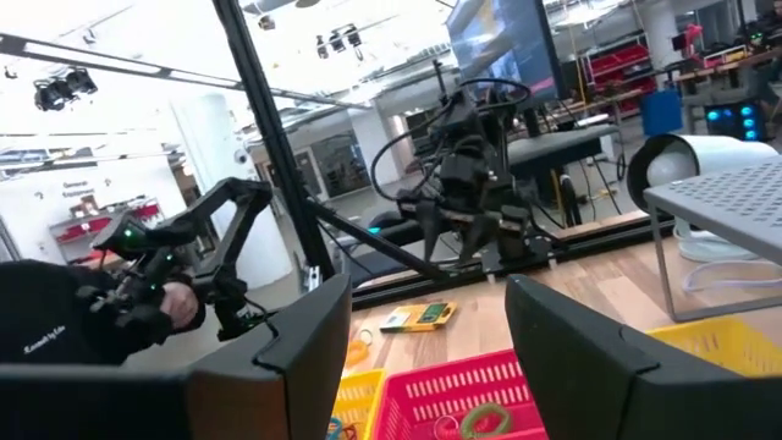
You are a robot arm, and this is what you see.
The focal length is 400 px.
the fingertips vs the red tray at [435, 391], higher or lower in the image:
higher
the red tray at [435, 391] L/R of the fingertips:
right
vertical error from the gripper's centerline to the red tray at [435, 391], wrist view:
0.25 m down
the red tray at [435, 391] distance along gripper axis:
0.22 m
